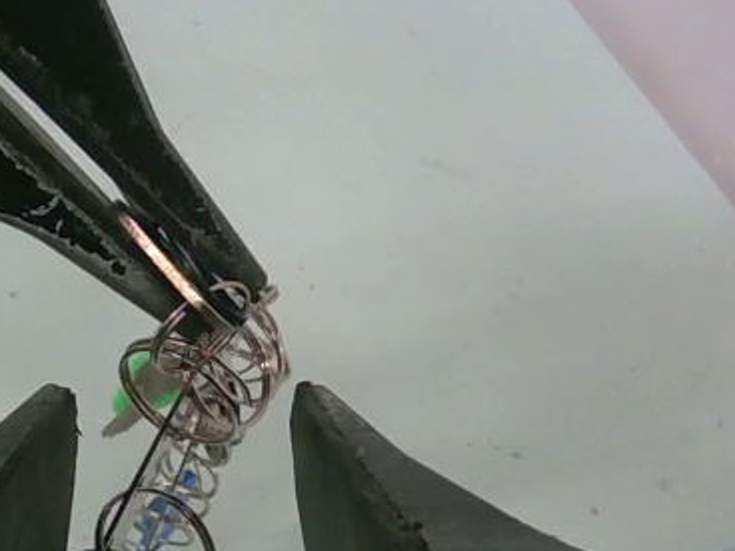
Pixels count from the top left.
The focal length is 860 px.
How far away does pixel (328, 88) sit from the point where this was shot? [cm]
~59.5 centimeters.
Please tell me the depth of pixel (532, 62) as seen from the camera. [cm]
~69.7 centimeters.
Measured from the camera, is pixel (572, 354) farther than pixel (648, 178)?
No.
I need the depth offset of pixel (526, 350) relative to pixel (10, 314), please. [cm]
~11.8 centimeters.
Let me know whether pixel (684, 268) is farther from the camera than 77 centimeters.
No.
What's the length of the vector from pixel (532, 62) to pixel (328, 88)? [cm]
~18.4 centimeters.
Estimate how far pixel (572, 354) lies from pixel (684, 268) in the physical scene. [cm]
~13.0 centimeters.
